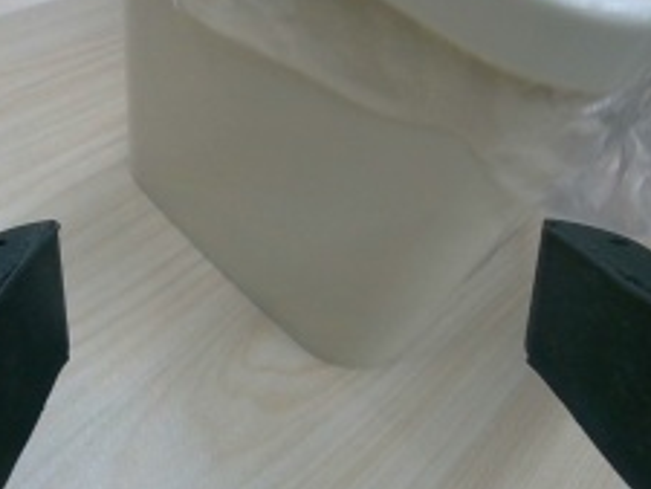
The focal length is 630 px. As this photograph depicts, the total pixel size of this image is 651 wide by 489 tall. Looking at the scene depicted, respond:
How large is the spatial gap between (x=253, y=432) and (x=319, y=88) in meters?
0.114

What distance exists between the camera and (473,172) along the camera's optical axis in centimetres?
14.5

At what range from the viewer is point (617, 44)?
11.3 cm

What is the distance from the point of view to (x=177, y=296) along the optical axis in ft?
0.744

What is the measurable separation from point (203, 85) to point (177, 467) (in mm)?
116

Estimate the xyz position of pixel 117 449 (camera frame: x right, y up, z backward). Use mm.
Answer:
(-64, -63, -188)

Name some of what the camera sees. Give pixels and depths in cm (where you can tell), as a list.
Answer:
- bin (334, 201): 17.4 cm
- clear plastic liner (565, 140)

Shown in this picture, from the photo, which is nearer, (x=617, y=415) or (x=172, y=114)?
(x=617, y=415)

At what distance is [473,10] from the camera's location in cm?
11.4

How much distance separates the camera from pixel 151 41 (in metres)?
0.191

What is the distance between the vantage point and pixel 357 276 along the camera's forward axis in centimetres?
19.0

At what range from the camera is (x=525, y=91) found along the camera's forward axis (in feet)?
0.399

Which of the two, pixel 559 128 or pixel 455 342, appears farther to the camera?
pixel 455 342

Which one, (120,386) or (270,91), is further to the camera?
(120,386)

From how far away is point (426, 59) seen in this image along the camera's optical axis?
5.02 inches

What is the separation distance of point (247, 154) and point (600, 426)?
0.130 m

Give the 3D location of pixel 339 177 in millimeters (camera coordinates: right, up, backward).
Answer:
(3, 18, -168)

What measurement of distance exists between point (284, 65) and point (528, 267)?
16.8 cm
